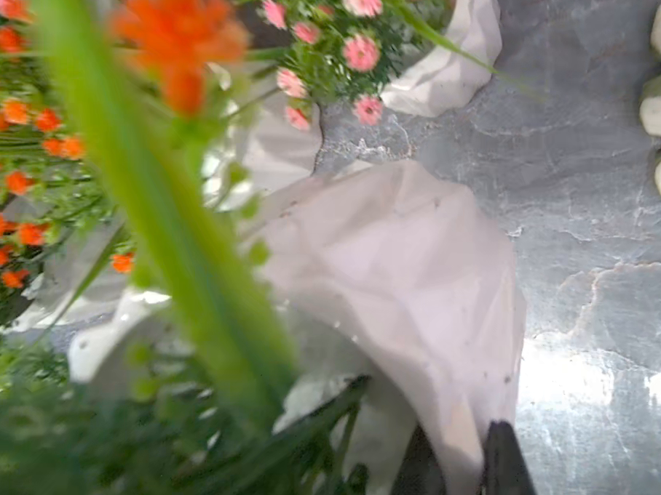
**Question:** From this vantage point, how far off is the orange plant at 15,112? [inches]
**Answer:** The estimated depth of the orange plant at 15,112 from the camera is 8 in.

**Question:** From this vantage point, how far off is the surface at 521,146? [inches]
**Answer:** The estimated depth of the surface at 521,146 from the camera is 10 in.

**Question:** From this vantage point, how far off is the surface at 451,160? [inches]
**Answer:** The estimated depth of the surface at 451,160 from the camera is 11 in.

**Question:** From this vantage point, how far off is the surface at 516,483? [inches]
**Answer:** The estimated depth of the surface at 516,483 from the camera is 3 in.

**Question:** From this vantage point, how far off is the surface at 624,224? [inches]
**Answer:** The estimated depth of the surface at 624,224 from the camera is 10 in.

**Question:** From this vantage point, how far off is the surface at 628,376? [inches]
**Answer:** The estimated depth of the surface at 628,376 from the camera is 10 in.

